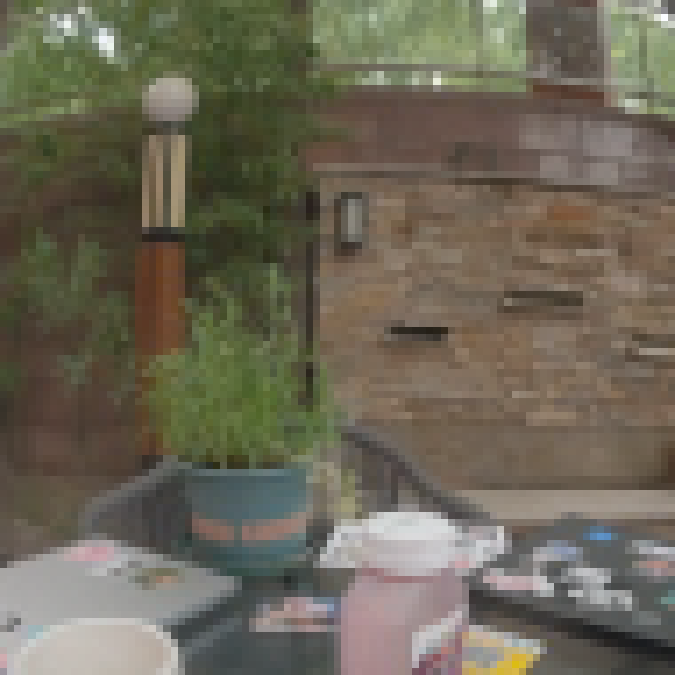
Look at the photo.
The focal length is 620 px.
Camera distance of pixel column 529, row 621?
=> 483 millimetres
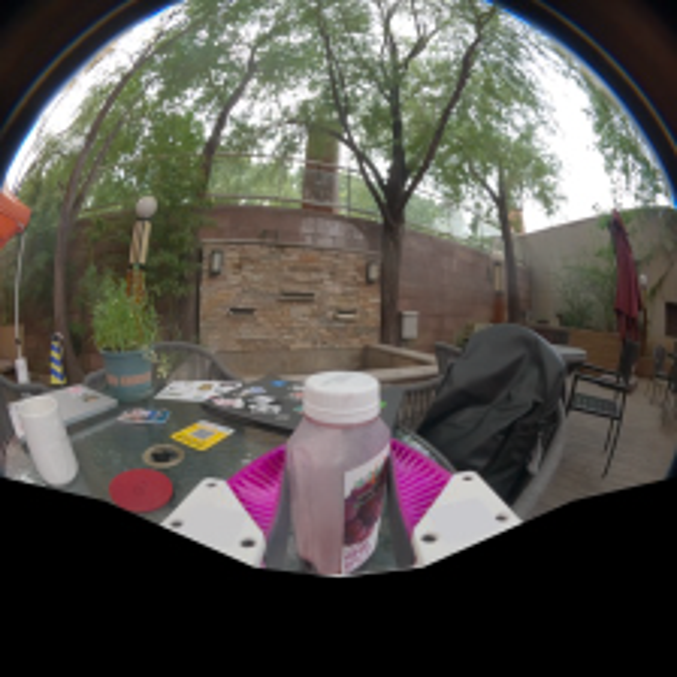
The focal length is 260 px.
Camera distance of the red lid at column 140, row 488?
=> 193 millimetres
